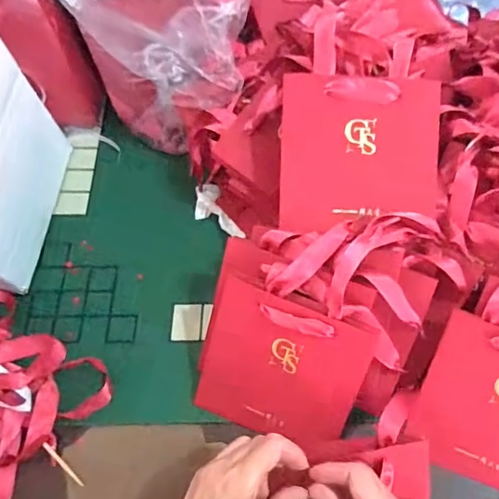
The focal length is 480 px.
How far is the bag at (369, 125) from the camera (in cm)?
43.2
